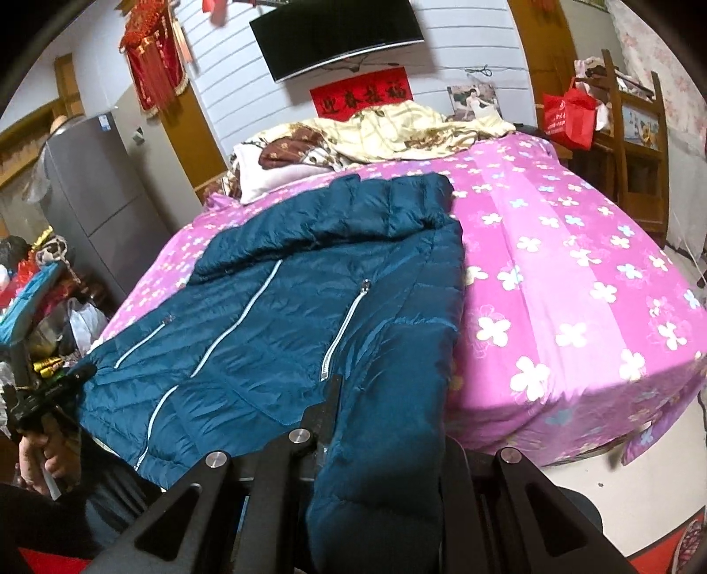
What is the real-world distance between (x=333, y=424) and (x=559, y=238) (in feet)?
1.383

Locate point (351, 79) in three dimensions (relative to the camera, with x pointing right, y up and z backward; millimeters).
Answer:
(-21, 1171, -988)

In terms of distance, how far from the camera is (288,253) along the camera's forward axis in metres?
0.414

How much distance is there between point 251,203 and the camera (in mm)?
983

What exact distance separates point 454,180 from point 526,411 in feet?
1.835

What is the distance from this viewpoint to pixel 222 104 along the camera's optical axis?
3.599ft

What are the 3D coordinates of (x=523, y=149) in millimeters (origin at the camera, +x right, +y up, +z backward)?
(538, 528, -633)

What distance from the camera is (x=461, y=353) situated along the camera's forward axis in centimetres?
24.6

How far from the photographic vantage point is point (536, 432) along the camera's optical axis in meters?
0.211

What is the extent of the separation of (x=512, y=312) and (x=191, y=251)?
3.073ft

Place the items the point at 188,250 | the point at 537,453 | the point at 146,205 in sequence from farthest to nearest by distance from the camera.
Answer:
the point at 146,205, the point at 188,250, the point at 537,453

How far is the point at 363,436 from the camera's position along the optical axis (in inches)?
2.94

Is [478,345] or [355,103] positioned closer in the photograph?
[478,345]

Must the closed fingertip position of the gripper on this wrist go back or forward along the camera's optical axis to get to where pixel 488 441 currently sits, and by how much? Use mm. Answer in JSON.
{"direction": "forward", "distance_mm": 102}

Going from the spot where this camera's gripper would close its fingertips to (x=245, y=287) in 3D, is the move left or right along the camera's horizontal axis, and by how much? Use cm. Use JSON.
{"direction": "left", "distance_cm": 16.8}

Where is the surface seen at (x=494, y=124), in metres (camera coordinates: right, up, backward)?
(0.574, 0.783, -0.817)

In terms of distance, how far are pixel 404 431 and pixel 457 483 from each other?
2.2 cm

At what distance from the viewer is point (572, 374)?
0.186m

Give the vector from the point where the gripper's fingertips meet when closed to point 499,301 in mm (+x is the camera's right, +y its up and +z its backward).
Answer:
(160, 50, -146)

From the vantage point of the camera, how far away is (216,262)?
45.0cm

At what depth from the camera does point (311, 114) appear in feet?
3.767

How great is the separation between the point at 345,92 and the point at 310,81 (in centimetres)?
19.9

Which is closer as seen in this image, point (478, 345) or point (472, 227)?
point (478, 345)

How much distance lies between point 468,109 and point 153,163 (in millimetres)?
2073

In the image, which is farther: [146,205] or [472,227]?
[146,205]

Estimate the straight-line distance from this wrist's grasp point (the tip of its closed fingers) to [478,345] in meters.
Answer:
0.167

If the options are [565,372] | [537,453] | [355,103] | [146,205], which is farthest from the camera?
[146,205]
